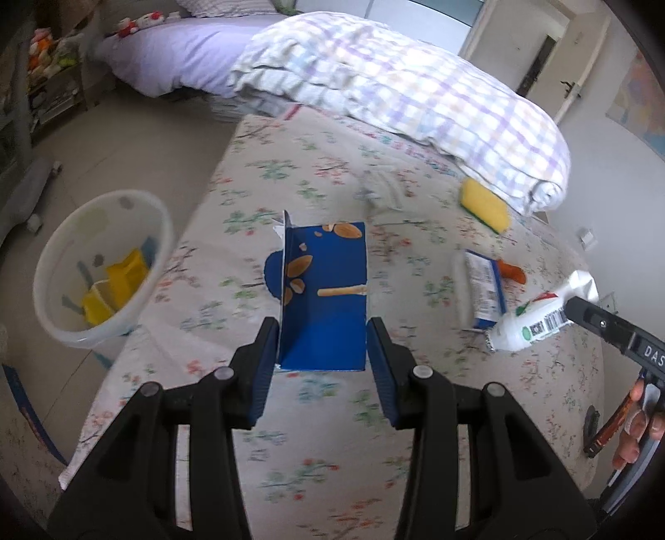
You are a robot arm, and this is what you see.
<question>At which pixel can you see the floral bedspread, and how far away, in cm?</question>
<answer>(332,435), 14.9 cm</answer>
